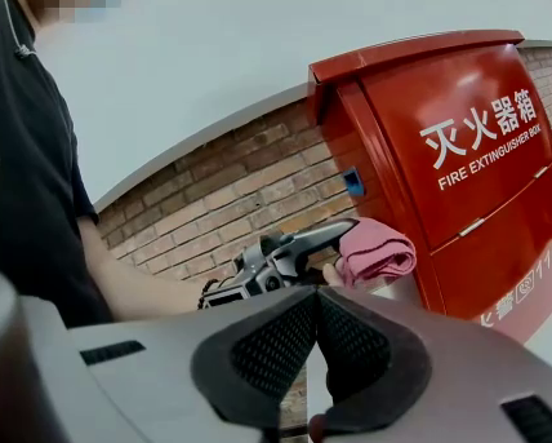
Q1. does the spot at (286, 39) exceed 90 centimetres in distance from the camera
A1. no

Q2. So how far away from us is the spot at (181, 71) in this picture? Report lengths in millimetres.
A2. 443

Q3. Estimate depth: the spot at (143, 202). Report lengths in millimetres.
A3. 675

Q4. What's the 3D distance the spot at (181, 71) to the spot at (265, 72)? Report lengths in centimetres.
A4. 24.6

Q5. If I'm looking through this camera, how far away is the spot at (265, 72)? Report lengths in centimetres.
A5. 42.0

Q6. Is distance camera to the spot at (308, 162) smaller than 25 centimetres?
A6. no

